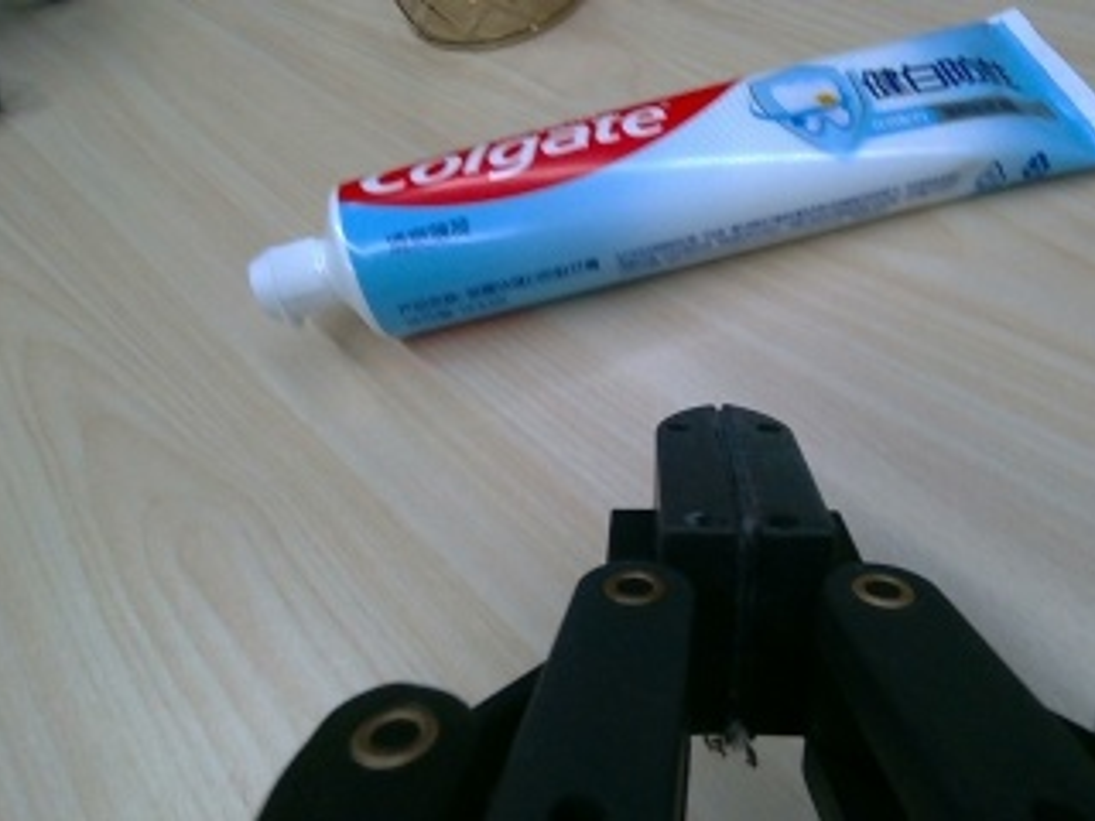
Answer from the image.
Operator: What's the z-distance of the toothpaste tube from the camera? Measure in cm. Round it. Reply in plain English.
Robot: The toothpaste tube sits about 17 cm away.
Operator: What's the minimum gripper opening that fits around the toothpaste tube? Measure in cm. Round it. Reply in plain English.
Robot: It's about 4 cm across.
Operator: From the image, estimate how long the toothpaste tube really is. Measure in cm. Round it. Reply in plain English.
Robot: 21 cm, roughly.
